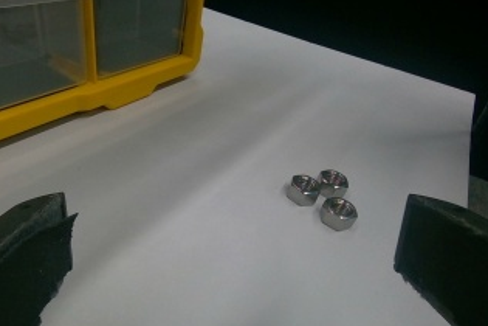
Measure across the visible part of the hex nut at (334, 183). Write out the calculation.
Real span ≈ 2.1 cm
Edges: (319, 183), (347, 183)
Span in pixels = 347 - 319 = 28 px
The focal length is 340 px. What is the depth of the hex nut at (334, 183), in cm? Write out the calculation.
Depth = focal length · real span / span in pixels = 340 · 2.1 / 28 = 25.5 cm
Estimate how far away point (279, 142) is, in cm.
30.8
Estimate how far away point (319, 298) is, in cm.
18.8
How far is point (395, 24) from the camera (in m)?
1.033
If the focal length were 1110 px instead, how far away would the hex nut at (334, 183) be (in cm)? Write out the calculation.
Depth = focal length · real span / span in pixels = 1110 · 2.1 / 28 = 83.2 cm
